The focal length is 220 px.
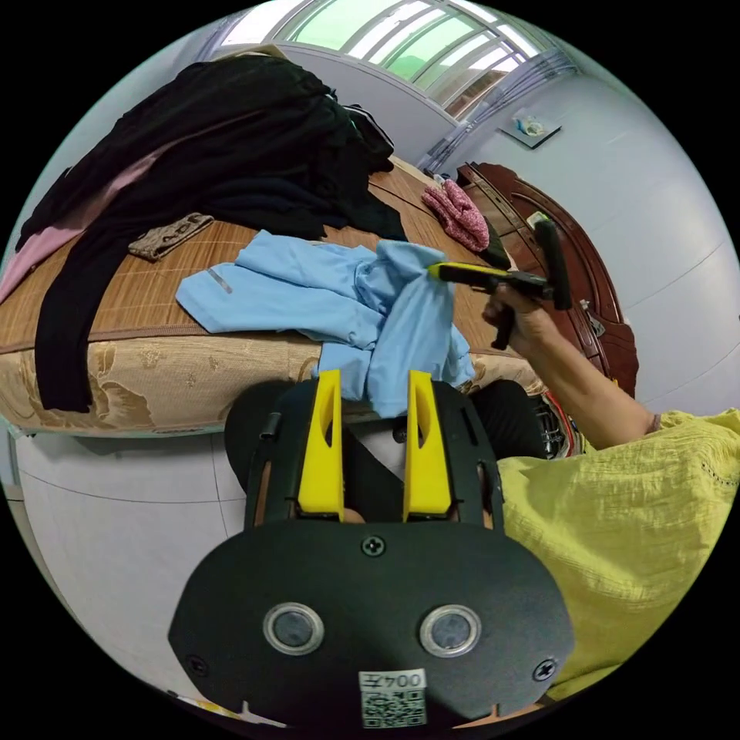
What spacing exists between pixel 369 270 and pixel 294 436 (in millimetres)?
319

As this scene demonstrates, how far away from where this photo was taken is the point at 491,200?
1.155 metres

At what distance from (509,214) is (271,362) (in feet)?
5.793

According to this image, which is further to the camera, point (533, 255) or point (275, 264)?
point (533, 255)

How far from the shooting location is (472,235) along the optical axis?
0.801 metres

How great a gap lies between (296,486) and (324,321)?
0.236 metres

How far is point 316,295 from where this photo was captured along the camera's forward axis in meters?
0.288

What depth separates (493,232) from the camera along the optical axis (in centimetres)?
100.8

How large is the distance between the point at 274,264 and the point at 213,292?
3.58 inches

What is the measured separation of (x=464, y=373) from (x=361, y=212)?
0.481 m

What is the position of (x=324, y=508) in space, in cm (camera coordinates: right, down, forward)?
(-1.5, 4.1, 6.0)

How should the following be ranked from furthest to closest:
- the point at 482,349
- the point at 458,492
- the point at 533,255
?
the point at 533,255 → the point at 482,349 → the point at 458,492

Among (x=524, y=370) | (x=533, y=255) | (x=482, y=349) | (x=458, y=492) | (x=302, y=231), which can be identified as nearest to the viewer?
(x=458, y=492)

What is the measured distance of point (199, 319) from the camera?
0.199 m

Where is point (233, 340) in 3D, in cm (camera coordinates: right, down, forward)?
(-16.8, -4.4, 22.9)

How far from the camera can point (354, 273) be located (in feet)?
1.127

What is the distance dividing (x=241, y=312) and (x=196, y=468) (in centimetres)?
63.4

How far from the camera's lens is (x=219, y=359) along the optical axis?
220mm

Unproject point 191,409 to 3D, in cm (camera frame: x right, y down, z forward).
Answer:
(-24.4, 4.4, 23.1)

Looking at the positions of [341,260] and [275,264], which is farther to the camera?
[341,260]

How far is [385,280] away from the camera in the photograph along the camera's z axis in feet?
1.039

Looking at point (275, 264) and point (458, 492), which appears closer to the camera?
point (458, 492)

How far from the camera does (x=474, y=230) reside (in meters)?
0.761
